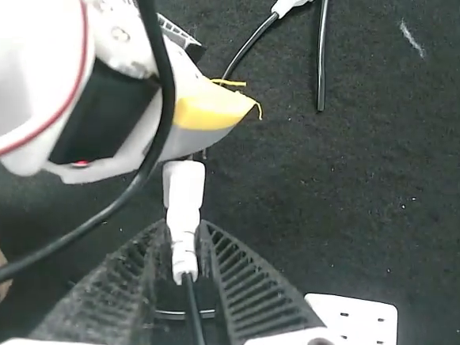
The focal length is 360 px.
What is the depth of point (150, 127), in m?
0.106
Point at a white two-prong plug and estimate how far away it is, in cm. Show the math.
Pixel: (183, 187)
Edge pixels: (183, 161), (183, 274)
Size in the image = 274 - 161 = 113 px
Physical size ≈ 4.2 cm
Distance = focal length × physical size / size in the image = 360 × 4.2 / 113 = 13.4 cm
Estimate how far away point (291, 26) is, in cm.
25.9
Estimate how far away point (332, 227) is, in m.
0.229
